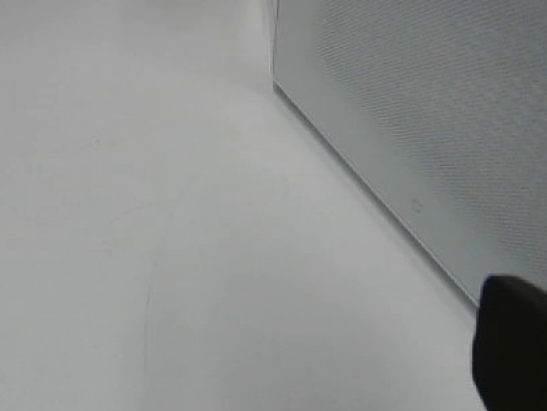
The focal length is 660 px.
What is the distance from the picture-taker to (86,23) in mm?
610

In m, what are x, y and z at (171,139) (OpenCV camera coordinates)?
(-0.080, -0.052, 0.513)

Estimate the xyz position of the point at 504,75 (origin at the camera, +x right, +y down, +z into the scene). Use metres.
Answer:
(0.112, -0.063, 0.334)

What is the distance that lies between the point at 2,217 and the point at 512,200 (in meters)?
0.33

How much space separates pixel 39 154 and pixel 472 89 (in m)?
0.32

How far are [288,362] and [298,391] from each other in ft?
0.06

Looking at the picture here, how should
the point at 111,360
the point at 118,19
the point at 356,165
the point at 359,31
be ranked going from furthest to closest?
1. the point at 118,19
2. the point at 356,165
3. the point at 359,31
4. the point at 111,360

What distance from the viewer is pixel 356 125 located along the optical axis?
47.0cm

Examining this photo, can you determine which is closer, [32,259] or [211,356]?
[211,356]

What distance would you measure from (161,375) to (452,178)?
20.6cm

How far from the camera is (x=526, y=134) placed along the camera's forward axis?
1.102 feet

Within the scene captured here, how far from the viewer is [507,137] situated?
34.9 cm

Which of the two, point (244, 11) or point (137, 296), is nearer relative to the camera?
point (137, 296)

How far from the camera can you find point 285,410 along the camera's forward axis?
0.37m

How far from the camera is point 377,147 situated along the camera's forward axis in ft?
1.50

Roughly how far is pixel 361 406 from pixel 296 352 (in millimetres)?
47

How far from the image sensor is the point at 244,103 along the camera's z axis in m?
0.55

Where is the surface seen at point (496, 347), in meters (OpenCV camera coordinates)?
(0.038, 0.024, 0.119)

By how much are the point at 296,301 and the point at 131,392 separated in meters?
0.12

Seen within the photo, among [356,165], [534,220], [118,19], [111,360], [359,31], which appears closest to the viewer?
[534,220]

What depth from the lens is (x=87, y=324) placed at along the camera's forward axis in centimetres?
40.1

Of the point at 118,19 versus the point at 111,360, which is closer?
the point at 111,360

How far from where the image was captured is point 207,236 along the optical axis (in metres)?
0.45
